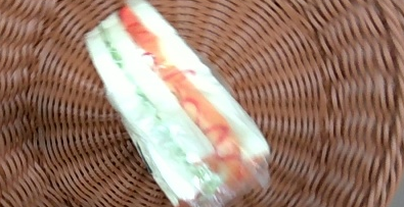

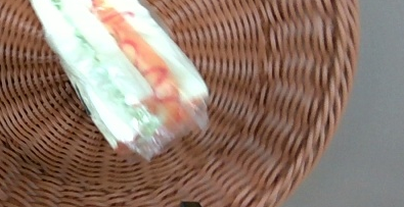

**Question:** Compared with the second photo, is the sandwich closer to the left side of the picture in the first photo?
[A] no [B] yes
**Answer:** [A]

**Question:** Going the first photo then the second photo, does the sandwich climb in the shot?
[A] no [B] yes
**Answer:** [B]

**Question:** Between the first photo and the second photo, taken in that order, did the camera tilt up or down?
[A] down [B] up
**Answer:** [A]

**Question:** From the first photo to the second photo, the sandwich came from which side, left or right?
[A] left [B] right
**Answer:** [B]

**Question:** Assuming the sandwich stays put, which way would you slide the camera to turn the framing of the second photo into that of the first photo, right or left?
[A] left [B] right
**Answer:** [A]

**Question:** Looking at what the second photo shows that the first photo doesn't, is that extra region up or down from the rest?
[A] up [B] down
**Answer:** [B]

